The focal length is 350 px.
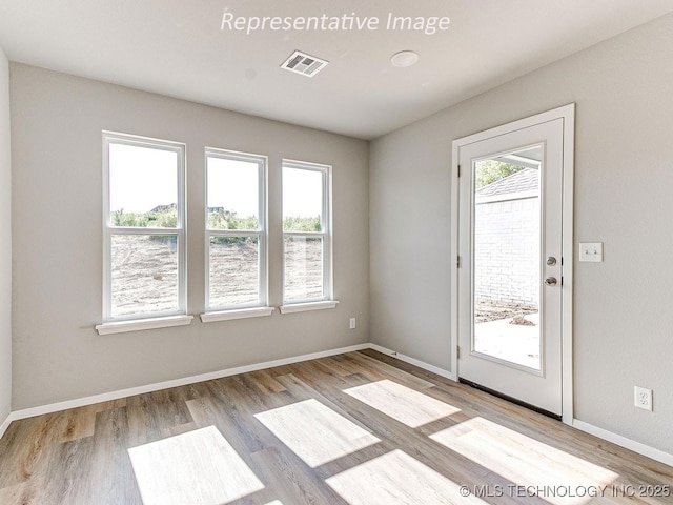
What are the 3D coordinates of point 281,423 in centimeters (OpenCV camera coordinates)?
(-39, 121, 246)

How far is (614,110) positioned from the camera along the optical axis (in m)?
2.20

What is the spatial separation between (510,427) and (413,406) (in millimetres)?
673

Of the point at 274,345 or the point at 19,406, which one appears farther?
the point at 274,345

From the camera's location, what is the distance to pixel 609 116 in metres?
2.22

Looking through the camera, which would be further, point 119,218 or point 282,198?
point 282,198

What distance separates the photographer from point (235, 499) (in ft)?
5.62

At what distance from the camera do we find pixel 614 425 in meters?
2.20

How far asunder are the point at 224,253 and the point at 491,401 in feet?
8.87

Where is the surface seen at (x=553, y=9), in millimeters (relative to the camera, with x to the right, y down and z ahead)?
(1205, -1345, 1926)

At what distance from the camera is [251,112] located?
340 centimetres

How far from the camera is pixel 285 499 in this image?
5.61 feet

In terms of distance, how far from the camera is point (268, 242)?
3.60 meters

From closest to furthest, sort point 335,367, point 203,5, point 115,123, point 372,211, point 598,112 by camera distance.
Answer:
point 203,5 → point 598,112 → point 115,123 → point 335,367 → point 372,211

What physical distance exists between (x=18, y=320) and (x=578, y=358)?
397 cm

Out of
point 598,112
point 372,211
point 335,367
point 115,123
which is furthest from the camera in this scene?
point 372,211

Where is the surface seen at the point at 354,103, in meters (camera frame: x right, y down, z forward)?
(0.17, -1.38, 3.21)

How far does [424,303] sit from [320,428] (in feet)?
5.64

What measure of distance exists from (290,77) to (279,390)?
2.59 meters

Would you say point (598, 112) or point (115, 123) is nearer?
point (598, 112)

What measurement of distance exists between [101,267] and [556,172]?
3.54 meters

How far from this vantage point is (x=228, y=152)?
11.1ft

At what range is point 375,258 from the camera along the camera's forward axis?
4.26 m
